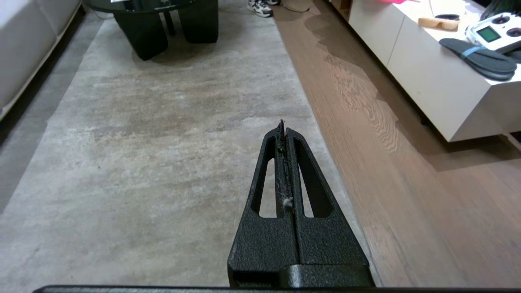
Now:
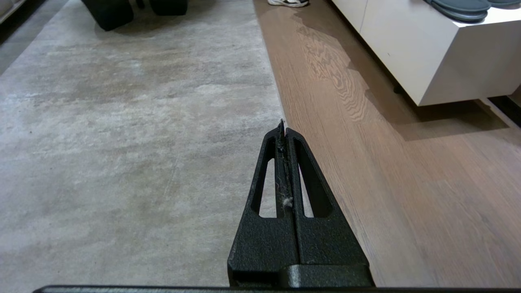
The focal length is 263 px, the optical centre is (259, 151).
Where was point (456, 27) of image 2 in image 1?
[488, 84]
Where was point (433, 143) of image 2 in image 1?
[461, 173]
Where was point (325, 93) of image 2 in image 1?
[360, 125]
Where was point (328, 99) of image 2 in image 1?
[363, 131]
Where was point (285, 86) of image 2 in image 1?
[323, 118]
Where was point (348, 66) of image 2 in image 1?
[376, 97]
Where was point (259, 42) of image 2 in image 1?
[291, 72]
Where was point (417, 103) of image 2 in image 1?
[448, 139]
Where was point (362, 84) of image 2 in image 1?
[391, 115]
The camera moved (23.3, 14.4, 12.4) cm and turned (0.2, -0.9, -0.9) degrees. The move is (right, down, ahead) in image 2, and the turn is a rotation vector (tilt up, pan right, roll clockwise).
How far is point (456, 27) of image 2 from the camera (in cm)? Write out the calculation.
In image 1: (488, 84)
Lens distortion: too large to triangulate
Depth by eye ≈ 73.7 cm
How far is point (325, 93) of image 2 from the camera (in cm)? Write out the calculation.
In image 1: (360, 125)
Lens distortion: small
Corrected for the turn = (360, 125) rotated by (-0.2, 0.9, 0.9) degrees = (365, 127)
Shift in x = 365 - 325 = 40 px
Pixels from centre = 365 - 259 = 106 px
Depth = (focal length * move right - pixels from centre * move ahead) / shift = (263 * 23.3 - 106 * 12.4) / 40 = (6127.9 - 1314.4) / 40 = 4813.5 / 40 = 120.3 cm
